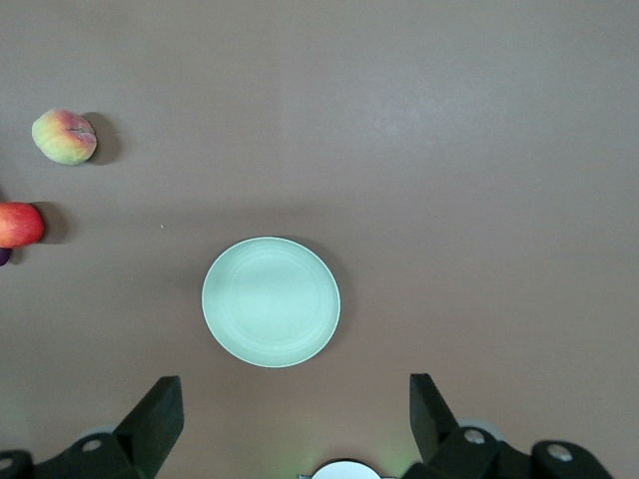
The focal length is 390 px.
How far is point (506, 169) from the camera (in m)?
0.576
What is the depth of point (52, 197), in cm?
62.6
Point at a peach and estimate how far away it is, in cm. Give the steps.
Pixel: (65, 137)
Endpoints: (44, 154), (85, 119)
Apparent span = sqrt((85 - 44)**2 + (154 - 119)**2) = 54 px
Real span ~ 7.5 cm
Distance from the camera = focal length * real span / apparent span = 390 * 7.5 / 54 = 54.2 cm
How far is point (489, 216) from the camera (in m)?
0.593
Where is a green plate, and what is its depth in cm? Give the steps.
Pixel: (270, 291)
Endpoints: (208, 271), (333, 333)
Apparent span = sqrt((333 - 208)**2 + (333 - 271)**2) = 140 px
Real span ~ 22.3 cm
Distance from the camera = focal length * real span / apparent span = 390 * 22.3 / 140 = 62.1 cm
